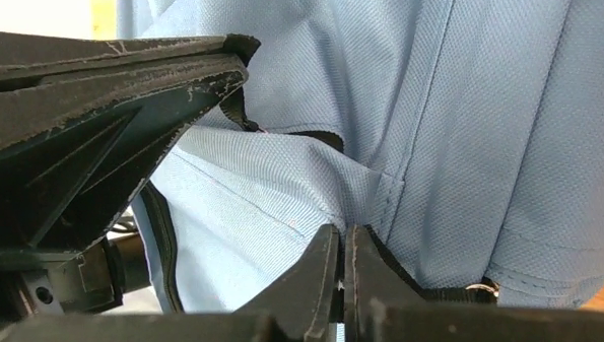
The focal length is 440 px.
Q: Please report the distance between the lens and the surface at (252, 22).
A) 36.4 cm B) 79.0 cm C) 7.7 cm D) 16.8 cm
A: D
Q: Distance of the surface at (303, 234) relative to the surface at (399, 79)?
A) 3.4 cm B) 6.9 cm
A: B
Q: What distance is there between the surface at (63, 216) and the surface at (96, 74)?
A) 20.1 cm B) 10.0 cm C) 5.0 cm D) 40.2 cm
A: C
